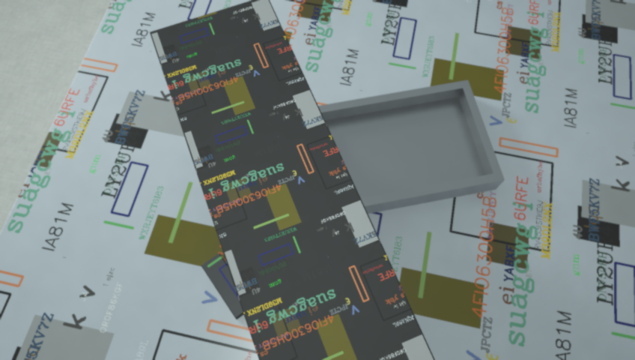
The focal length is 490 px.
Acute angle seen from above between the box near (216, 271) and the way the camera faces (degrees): 36
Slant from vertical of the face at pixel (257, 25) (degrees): 90
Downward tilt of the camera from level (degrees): 68
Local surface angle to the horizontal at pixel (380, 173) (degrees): 0
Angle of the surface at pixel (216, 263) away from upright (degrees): 90
